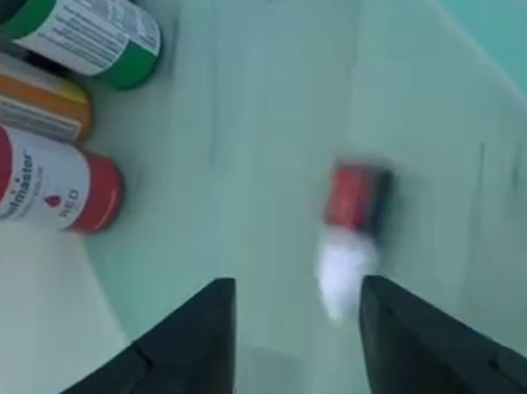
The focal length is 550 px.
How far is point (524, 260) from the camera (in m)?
0.160
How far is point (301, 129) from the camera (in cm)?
19.8
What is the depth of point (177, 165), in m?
0.221
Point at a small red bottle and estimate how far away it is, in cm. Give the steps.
Pixel: (351, 230)
Edge pixels: (339, 318), (364, 164)
Size in the image = sqrt((364 - 339)**2 + (318 - 164)**2) = 156 px
Real size ~ 5.2 cm
Depth = focal length * real size / size in the image = 550 * 5.2 / 156 = 18.3 cm
